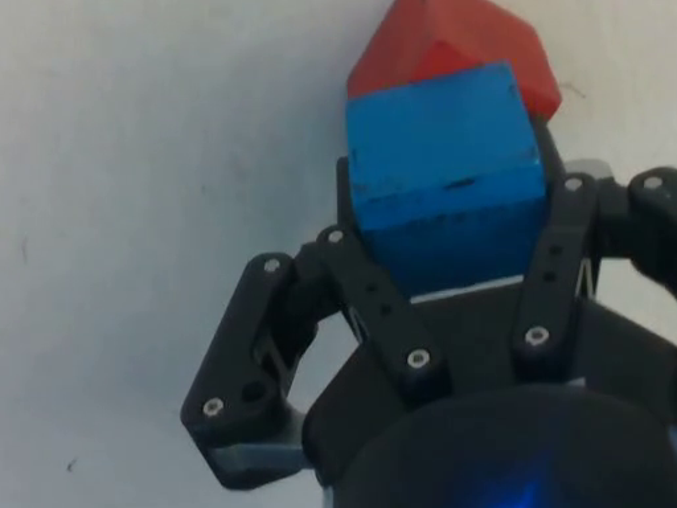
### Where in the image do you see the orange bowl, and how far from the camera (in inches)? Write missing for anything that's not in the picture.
missing

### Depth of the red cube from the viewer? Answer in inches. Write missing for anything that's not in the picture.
Maybe 9.4 inches.

